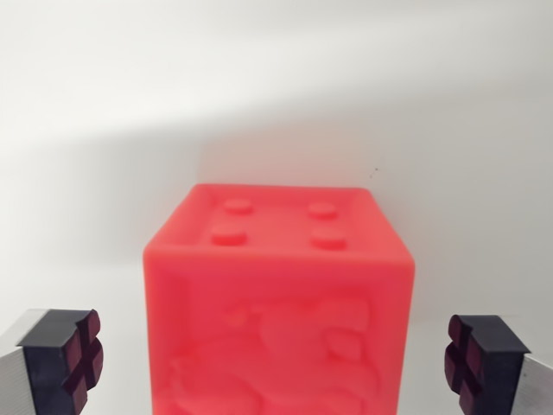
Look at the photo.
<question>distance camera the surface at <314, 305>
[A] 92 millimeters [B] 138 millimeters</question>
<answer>[A] 92 millimeters</answer>
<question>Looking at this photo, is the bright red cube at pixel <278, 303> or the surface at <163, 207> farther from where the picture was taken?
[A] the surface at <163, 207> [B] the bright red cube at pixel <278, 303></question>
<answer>[A] the surface at <163, 207></answer>
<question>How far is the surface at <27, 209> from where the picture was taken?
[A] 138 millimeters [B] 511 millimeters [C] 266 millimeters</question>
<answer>[A] 138 millimeters</answer>
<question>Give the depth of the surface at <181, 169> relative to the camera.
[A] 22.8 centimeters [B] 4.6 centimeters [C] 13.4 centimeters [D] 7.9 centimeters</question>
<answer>[C] 13.4 centimeters</answer>
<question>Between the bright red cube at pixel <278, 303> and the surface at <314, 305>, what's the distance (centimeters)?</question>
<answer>0.7 centimeters</answer>
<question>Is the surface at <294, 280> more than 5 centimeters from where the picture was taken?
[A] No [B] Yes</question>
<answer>[B] Yes</answer>
